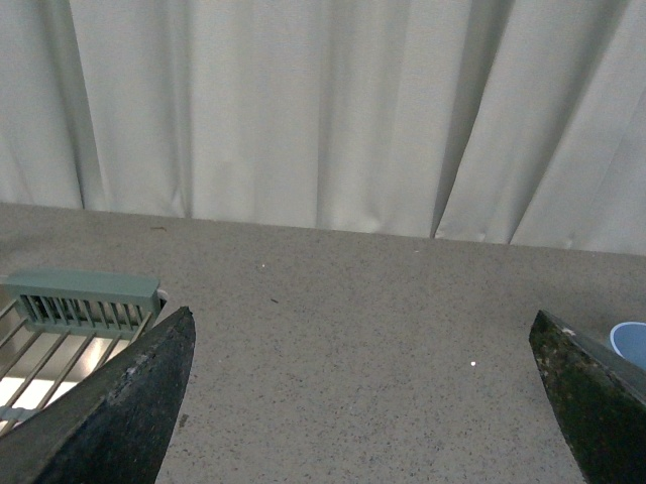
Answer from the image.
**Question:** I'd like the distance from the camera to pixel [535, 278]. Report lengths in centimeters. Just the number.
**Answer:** 59.0

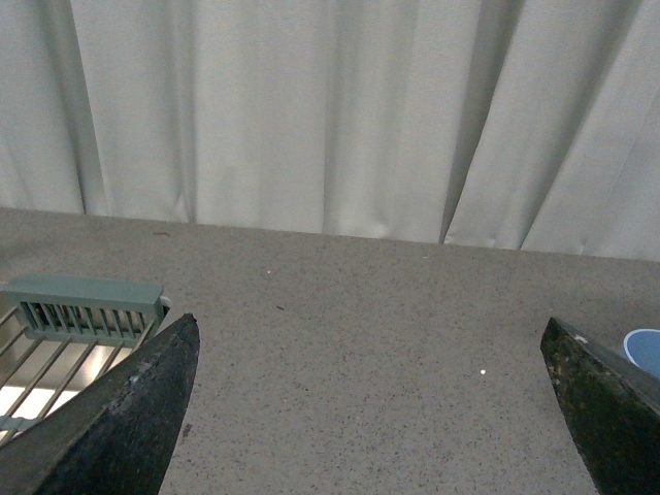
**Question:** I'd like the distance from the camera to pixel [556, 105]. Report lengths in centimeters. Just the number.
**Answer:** 54.6

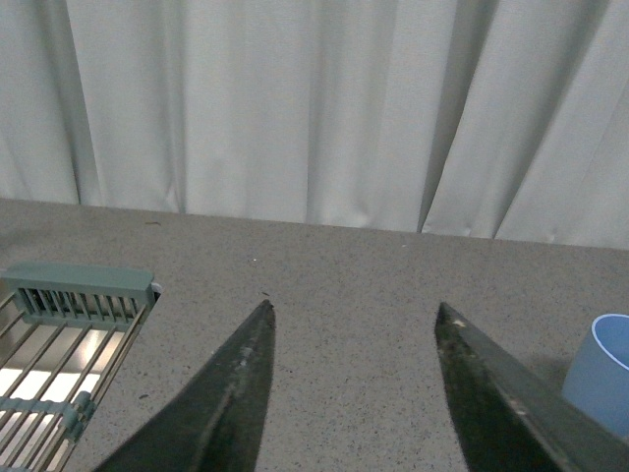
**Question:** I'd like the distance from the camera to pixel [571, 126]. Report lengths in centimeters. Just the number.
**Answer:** 54.2

